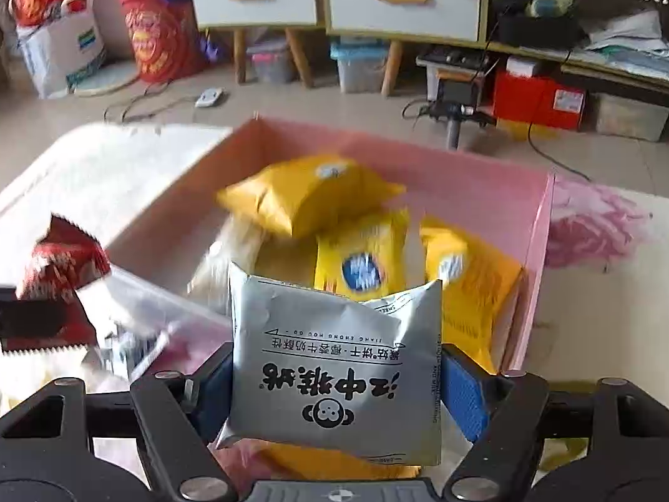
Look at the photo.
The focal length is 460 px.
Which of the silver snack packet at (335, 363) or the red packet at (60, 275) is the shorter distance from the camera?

the silver snack packet

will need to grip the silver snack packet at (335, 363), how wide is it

6 centimetres

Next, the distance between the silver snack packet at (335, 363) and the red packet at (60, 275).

14 centimetres

